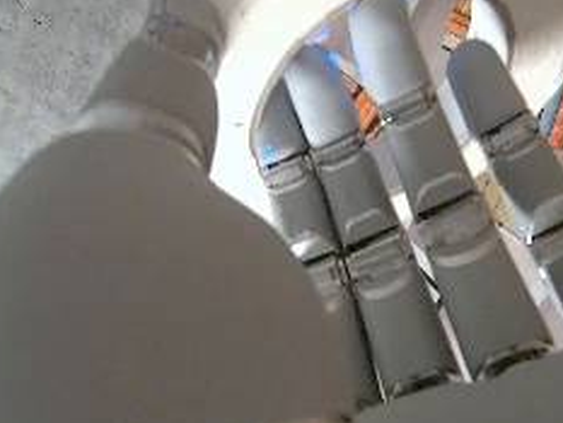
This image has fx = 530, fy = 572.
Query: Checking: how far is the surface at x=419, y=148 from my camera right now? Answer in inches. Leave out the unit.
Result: 4.8
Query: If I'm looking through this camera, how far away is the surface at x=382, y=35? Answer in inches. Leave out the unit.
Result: 5.1
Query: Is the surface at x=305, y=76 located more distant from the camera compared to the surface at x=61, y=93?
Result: no
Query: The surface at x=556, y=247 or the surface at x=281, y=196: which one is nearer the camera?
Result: surface at x=556, y=247
